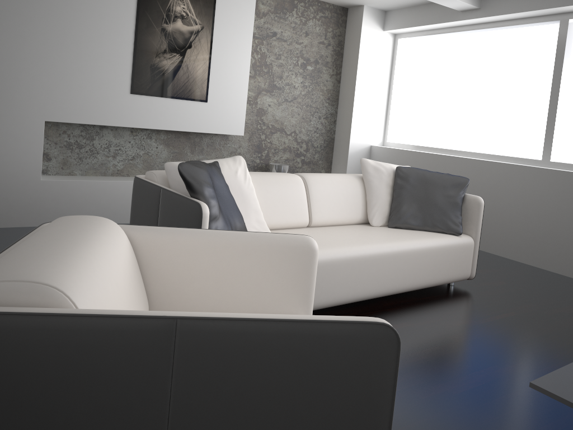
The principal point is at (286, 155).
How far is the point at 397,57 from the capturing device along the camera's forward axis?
6.08 m

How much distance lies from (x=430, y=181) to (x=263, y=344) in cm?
287

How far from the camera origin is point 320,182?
11.2ft

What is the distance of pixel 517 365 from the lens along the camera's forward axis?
2.36 meters

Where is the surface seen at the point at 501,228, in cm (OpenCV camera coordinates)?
(201, 68, 461)

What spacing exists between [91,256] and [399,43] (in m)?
5.48

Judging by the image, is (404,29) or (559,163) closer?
(559,163)

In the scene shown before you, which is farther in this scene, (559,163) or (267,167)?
(267,167)

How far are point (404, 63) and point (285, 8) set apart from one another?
5.73 ft

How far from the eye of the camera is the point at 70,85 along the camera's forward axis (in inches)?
161

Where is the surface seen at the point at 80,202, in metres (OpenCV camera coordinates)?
(-1.77, 0.40, 4.23)

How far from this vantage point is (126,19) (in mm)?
4279

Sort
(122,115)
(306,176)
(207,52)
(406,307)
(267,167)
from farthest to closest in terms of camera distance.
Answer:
1. (267,167)
2. (207,52)
3. (122,115)
4. (306,176)
5. (406,307)

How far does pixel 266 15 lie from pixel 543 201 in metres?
3.30

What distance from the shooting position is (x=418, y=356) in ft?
7.70

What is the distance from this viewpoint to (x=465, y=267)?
11.3ft

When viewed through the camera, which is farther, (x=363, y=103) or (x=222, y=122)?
(x=363, y=103)

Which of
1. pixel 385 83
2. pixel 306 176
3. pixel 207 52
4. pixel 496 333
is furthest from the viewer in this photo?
pixel 385 83

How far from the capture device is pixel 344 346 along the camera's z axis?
1000mm

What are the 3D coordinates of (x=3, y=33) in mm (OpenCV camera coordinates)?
(-2173, -939, 3777)

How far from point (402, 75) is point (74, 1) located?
3.91 meters

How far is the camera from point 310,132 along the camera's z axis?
232 inches

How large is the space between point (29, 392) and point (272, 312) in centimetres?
91
